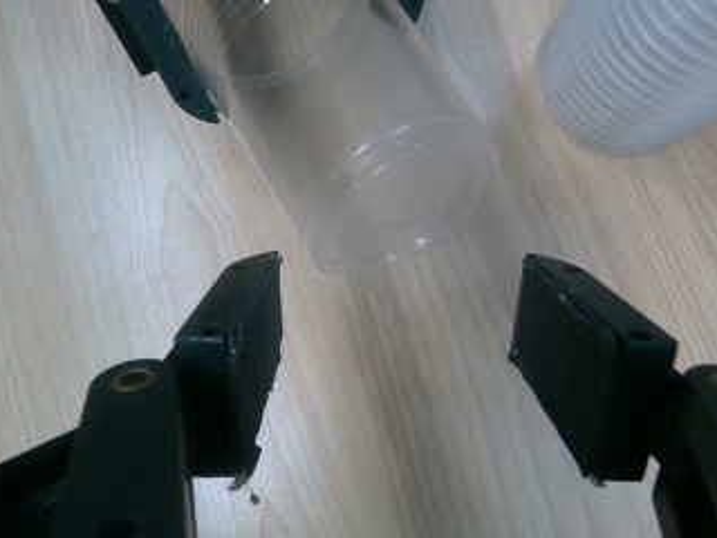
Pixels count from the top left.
- What's the depth of the point at (x=155, y=292) in this frame? Report lengths in inches.
= 7.3
- Tell me the distance between the camera and the point at (x=646, y=155). Report lengths in inches.
= 8.0
- Less than 20 in between the lens and the point at (x=10, y=155)? True or false?
= true
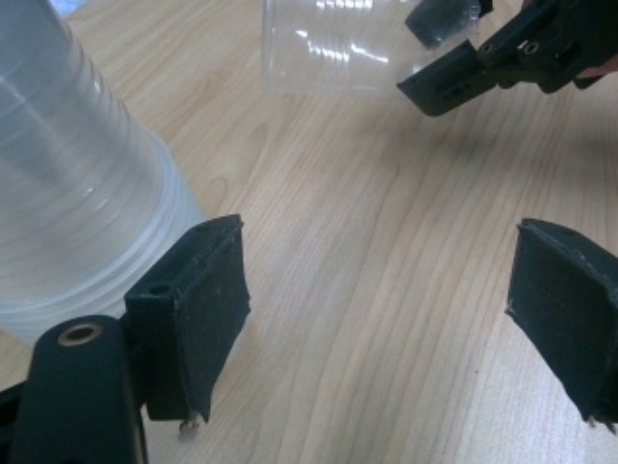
- What's the depth of the point at (x=489, y=267) in this frame? Report lengths in inches.
= 7.9
- Tell me the distance between the camera and the point at (x=269, y=352). Report lengths in inches.
= 7.5
- Less than 6 in between the lens and the point at (x=43, y=250)? True or false?
= true
